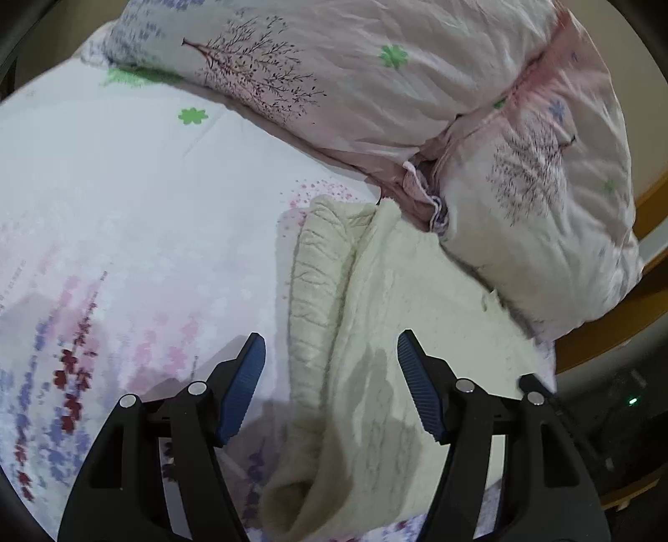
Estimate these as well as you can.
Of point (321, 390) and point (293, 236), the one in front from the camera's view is point (321, 390).
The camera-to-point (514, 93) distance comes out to 18.7 cm.
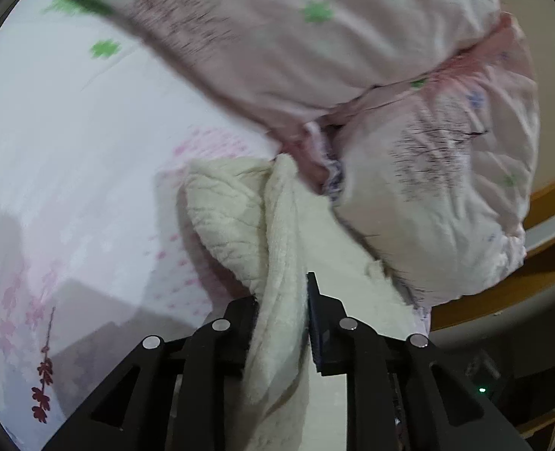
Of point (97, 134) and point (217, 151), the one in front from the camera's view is point (97, 134).
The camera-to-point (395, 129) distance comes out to 21.2 cm.
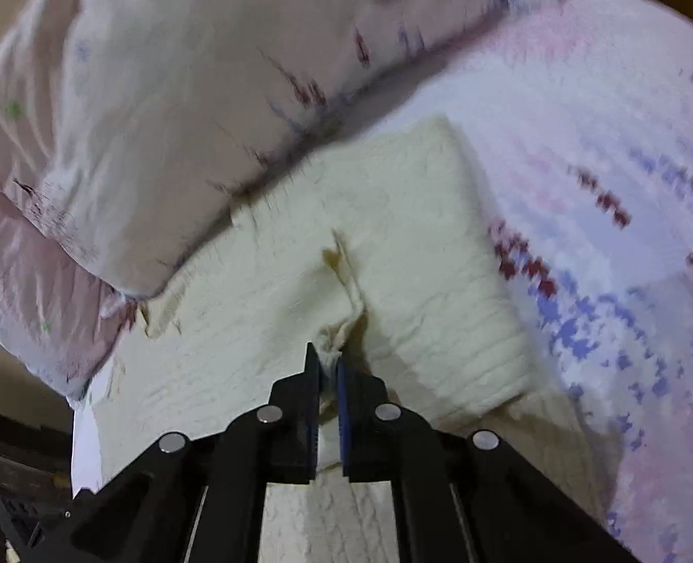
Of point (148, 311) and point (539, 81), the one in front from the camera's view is point (539, 81).
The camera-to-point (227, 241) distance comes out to 26.2 cm.
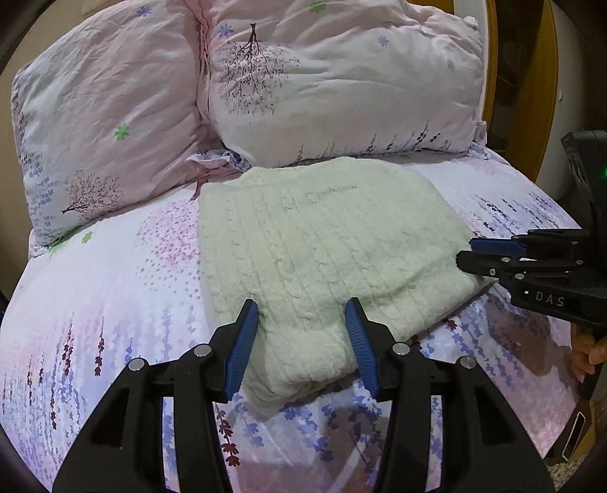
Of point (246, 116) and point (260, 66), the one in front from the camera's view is point (260, 66).
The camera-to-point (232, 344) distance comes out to 8.2 cm.
